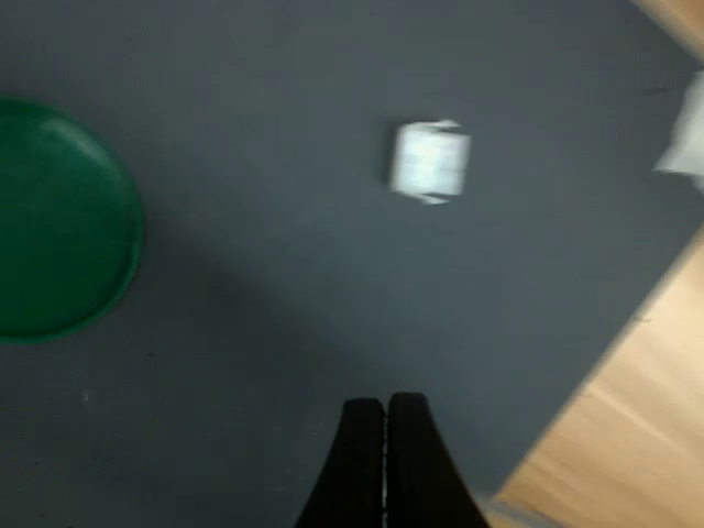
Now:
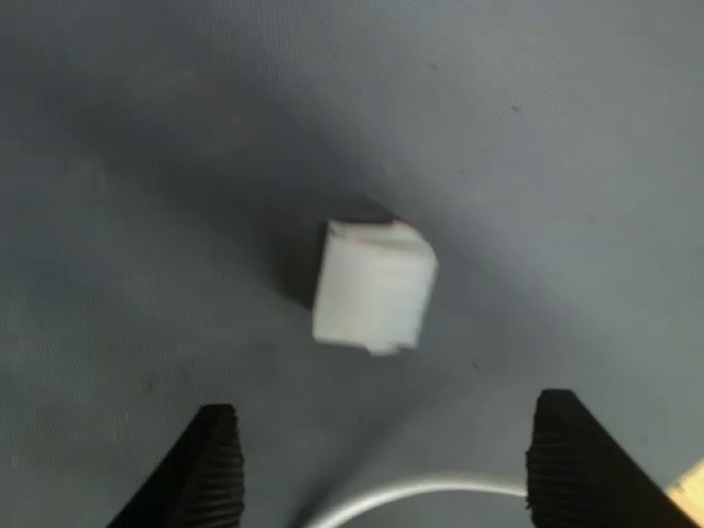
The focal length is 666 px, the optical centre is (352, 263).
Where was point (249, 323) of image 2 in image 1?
[351, 194]
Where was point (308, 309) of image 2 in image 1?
[385, 185]
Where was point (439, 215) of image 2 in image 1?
[465, 115]
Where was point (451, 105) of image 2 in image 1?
[468, 46]
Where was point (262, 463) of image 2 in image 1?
[359, 302]
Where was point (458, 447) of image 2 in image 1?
[487, 284]
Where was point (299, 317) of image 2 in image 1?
[383, 189]
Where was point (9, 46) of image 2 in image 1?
[223, 20]
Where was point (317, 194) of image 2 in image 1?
[393, 104]
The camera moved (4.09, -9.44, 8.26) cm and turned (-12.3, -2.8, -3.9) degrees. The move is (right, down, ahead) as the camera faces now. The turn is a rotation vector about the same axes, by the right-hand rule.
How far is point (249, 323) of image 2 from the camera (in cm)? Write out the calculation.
In image 1: (351, 194)
Lens distortion: small
Without the rotation = (351, 194) rotated by (12.3, 2.8, 3.9) degrees = (394, 45)
Disparity in y = 45 - 323 = -278 px
Pixels from centre = 45 - 263 = -218 px
Depth = (focal length * move down - pixels from centre * move ahead) / disparity = (666 * (-9.44) - (-218) * 8.26) / (-278) = (-6287.04 - (-1800.68)) / (-278) = -4486.36 / (-278) = 16.1 cm
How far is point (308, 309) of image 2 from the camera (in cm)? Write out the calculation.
In image 1: (385, 185)
Lens distortion: small
Without the rotation = (385, 185) rotated by (12.3, 2.8, 3.9) degrees = (431, 37)
Disparity in y = 37 - 309 = -272 px
Pixels from centre = 37 - 263 = -226 px
Depth = (focal length * move down - pixels from centre * move ahead) / disparity = (666 * (-9.44) - (-226) * 8.26) / (-272) = (-6287.04 - (-1866.76)) / (-272) = -4420.28 / (-272) = 16.3 cm
